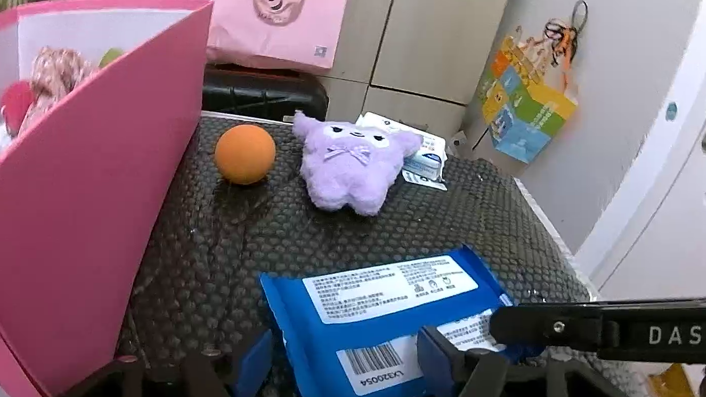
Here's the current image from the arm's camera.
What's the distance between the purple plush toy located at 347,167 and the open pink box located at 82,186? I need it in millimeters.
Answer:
172 millimeters
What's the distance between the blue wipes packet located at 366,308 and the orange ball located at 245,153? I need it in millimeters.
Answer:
130 millimeters
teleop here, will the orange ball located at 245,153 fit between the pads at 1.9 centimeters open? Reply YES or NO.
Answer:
NO
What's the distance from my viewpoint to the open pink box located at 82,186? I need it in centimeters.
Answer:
9.6 centimeters
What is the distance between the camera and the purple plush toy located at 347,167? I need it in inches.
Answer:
9.5 inches
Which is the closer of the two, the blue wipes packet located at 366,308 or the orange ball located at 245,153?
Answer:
The blue wipes packet
